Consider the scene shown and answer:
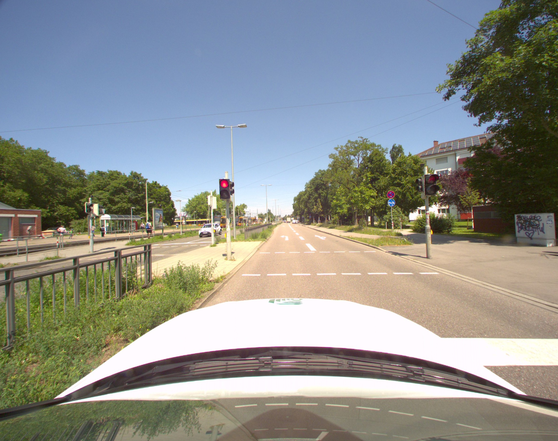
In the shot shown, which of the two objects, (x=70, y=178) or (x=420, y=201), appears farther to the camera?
(x=70, y=178)

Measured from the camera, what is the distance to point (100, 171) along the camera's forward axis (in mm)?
53684

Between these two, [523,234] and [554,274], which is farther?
[523,234]

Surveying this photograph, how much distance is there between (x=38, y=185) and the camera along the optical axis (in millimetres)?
48801

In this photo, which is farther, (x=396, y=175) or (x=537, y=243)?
(x=396, y=175)

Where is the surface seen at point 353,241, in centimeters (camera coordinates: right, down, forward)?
(481, 149, 1418)

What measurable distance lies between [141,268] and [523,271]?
9.22 metres

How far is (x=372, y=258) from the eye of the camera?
8128 millimetres

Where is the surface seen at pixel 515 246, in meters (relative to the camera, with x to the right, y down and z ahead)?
(9.88, 1.15, 8.87)

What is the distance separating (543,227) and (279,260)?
11.3 metres

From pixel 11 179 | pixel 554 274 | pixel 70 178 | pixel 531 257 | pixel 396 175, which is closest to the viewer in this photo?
pixel 554 274

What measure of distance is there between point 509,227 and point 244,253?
48.9 feet

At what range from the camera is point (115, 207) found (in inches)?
1935

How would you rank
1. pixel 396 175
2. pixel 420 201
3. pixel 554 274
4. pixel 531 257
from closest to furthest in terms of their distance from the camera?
pixel 554 274 → pixel 531 257 → pixel 420 201 → pixel 396 175

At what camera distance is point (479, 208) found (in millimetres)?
17667

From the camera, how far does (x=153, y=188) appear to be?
65657mm

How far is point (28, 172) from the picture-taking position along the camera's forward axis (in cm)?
4603

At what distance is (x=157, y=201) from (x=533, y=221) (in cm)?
7459

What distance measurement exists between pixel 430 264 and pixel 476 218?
53.8 feet

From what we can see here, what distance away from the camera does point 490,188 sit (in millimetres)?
11678

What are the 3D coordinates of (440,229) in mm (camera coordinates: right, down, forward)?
(12950, 842, 17115)

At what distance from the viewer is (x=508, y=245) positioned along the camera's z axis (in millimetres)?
9288

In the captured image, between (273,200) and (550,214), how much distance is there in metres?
63.4
